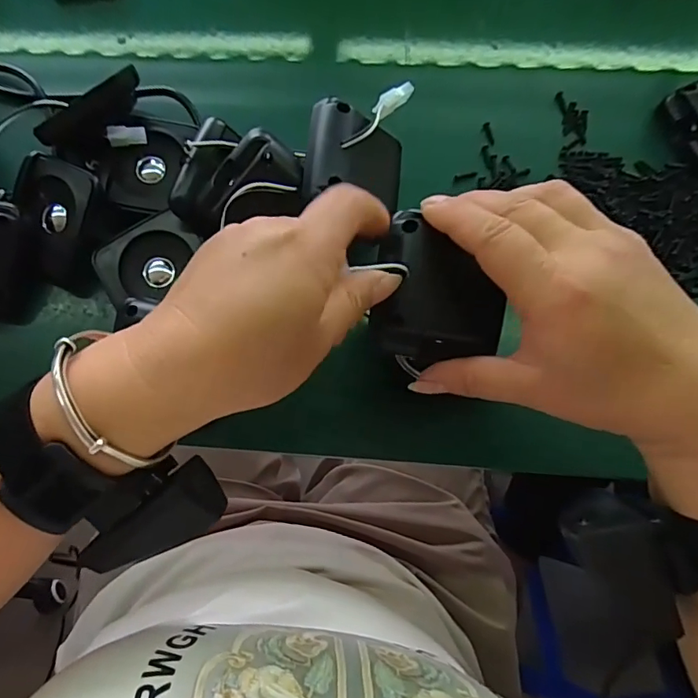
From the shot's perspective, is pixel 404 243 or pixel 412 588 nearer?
pixel 404 243

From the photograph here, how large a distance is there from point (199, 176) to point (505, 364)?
0.688ft

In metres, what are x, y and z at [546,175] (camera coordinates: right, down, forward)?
(0.133, -0.119, 0.382)

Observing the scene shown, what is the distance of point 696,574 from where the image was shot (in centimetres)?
23.1

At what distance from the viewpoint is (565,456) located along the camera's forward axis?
1.070ft

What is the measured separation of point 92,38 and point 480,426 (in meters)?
0.427

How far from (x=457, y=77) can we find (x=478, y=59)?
26 mm

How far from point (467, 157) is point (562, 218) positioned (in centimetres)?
16.6

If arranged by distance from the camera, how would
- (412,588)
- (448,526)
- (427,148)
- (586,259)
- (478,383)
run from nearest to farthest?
(586,259) < (478,383) < (427,148) < (412,588) < (448,526)

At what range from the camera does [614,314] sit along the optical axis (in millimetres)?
209

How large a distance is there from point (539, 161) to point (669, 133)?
9.2 cm

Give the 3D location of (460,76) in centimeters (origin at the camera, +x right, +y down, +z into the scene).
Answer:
(7.9, -20.3, 41.0)

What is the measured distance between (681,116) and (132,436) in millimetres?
418

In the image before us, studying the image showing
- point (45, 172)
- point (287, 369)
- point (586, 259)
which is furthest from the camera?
point (45, 172)

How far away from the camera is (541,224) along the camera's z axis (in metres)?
0.232

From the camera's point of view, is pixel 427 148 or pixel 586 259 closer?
pixel 586 259

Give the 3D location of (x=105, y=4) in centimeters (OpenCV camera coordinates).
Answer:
(-20.2, -28.0, 40.3)

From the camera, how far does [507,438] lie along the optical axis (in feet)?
1.136

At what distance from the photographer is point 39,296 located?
314 millimetres

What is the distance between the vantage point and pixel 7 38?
15.19 inches

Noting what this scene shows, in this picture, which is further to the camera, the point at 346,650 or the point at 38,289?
the point at 38,289

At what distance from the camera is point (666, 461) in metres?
0.222

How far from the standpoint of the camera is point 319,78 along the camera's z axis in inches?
15.50
